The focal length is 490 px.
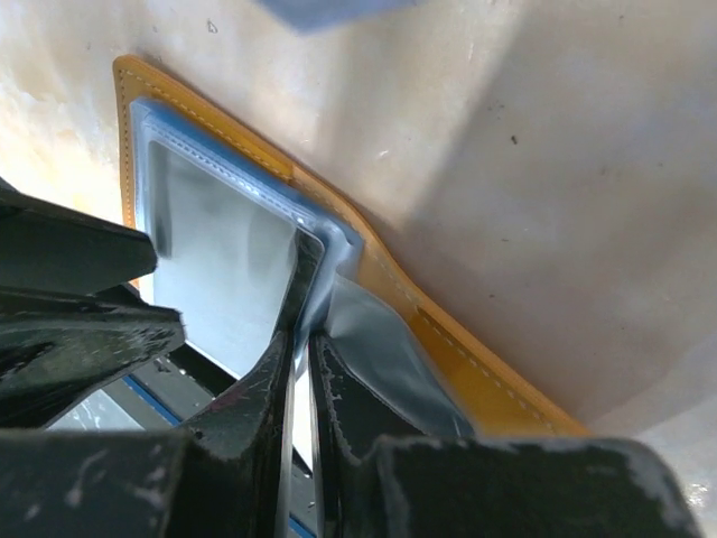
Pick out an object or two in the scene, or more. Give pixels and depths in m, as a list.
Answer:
- thin dark credit card (307,269): 0.123 m

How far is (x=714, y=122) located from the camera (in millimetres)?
70

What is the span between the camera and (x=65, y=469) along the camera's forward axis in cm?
3.0

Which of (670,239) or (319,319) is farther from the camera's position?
(319,319)

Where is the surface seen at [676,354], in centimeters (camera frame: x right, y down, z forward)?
(5.8, 1.6, 9.3)

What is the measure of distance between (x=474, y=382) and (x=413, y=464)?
0.090m

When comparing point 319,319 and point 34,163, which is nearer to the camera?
point 319,319

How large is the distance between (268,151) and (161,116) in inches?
1.26

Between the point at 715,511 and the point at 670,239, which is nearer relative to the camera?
the point at 670,239

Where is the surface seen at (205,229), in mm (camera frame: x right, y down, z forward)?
(-44, -11, 136)

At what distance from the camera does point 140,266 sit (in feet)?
0.477

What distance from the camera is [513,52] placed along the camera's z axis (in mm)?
78

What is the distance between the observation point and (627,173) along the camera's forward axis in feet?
0.261

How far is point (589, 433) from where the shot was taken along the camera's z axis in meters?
0.113

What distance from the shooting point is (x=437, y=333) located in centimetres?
11.6

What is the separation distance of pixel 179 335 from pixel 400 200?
71mm

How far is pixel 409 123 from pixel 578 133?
0.030 metres

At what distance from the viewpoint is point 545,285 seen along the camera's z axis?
9.9 centimetres
